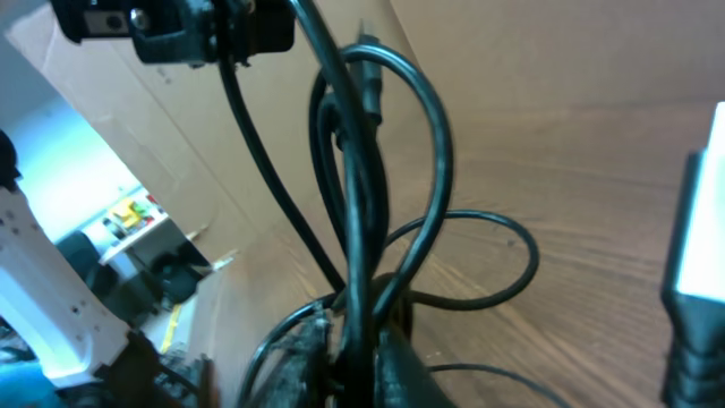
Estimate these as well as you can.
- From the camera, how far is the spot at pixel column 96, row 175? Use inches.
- 132.4 inches.
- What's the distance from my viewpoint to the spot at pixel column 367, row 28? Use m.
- 1.019 meters.
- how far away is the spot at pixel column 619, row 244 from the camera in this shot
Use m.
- 0.356 meters.
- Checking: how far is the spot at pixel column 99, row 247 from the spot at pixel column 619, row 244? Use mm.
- 4088 millimeters.
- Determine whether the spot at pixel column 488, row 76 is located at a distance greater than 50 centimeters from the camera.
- Yes.
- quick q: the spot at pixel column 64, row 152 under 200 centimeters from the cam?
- No.
